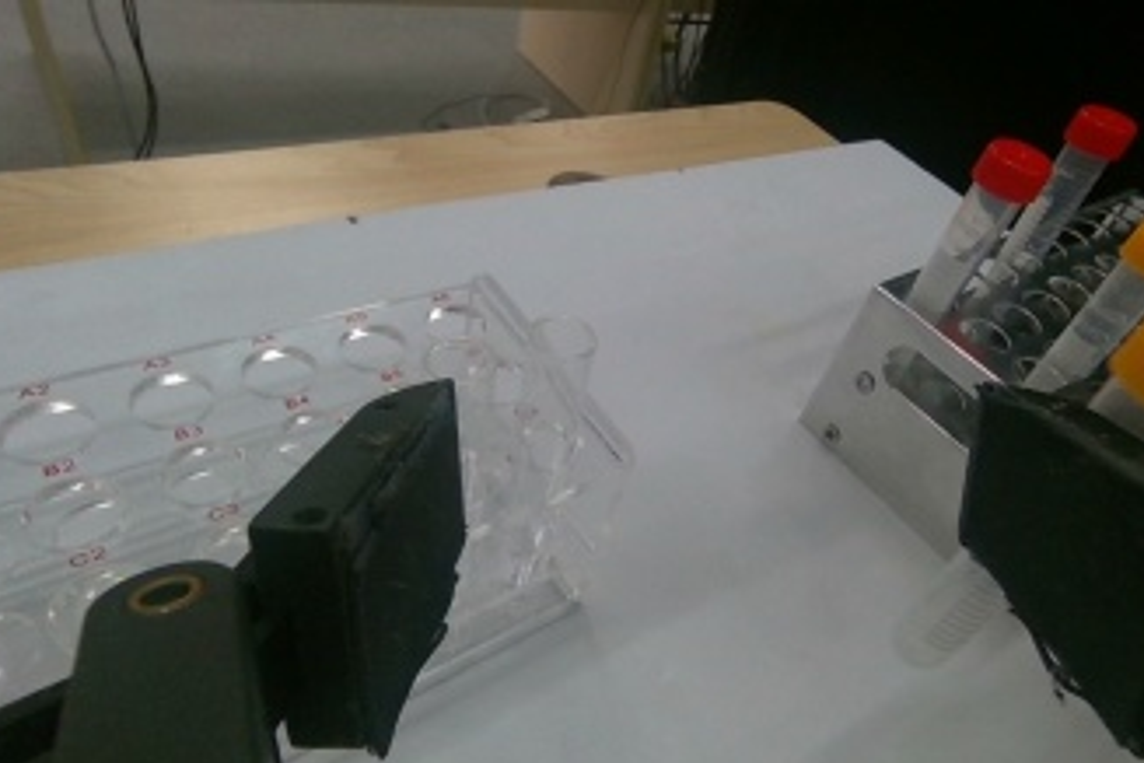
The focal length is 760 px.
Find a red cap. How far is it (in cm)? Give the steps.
Pixel: (1009, 173)
Edge pixels: (982, 154), (1041, 184)
Apparent size = √((1041 - 982)² + (184 - 154)²) = 66 px
Actual size ≈ 2.0 cm
Depth = focal length · actual size / apparent size = 760 · 2.0 / 66 = 23.0 cm
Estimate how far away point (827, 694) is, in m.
0.240
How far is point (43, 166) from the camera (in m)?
1.392
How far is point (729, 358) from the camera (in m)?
0.346
